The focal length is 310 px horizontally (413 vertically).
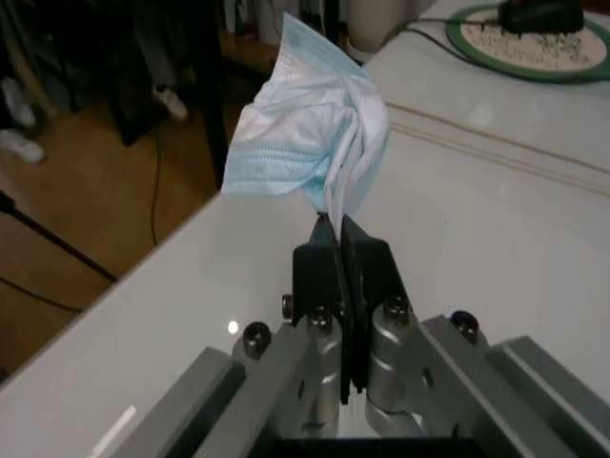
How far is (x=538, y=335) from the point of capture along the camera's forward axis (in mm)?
187

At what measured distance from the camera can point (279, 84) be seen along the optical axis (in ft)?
0.548

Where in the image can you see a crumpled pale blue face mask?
[311,142]

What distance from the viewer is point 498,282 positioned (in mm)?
209

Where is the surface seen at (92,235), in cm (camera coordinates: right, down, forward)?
(-93.5, 1.3, 136.3)

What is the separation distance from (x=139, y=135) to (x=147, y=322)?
1.833 m

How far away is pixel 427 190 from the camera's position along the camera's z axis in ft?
0.862

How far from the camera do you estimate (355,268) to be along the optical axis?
0.108m

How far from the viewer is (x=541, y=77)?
0.360 meters

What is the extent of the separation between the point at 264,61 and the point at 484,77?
215.1 centimetres

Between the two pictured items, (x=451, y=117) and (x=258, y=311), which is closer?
(x=258, y=311)

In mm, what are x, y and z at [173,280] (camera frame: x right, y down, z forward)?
(-92, 26, 219)

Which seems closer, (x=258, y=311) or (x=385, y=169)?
(x=258, y=311)

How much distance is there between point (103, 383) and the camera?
180 mm

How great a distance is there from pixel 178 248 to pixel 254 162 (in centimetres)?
11.5

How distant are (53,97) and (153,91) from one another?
0.893m

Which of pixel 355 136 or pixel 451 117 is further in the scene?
pixel 451 117

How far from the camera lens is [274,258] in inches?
8.97
